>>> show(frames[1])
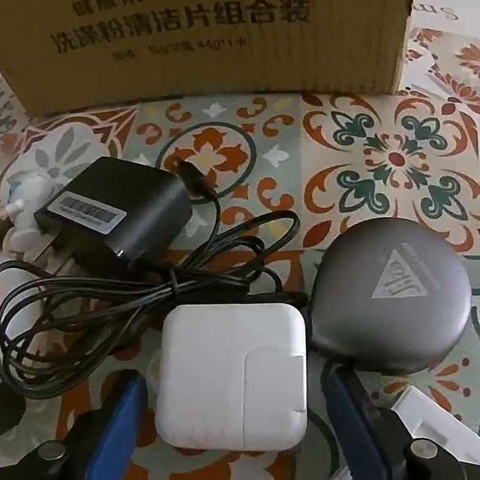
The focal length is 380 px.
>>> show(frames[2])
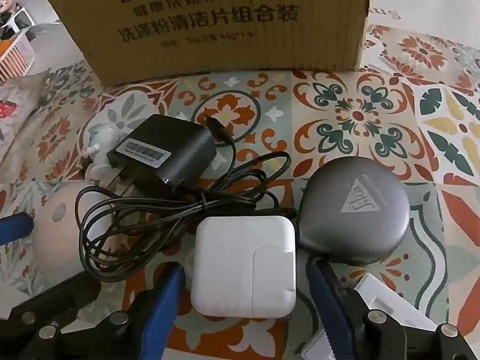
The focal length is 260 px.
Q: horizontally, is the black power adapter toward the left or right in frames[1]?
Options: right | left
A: left
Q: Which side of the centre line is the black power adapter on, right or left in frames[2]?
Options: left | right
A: left
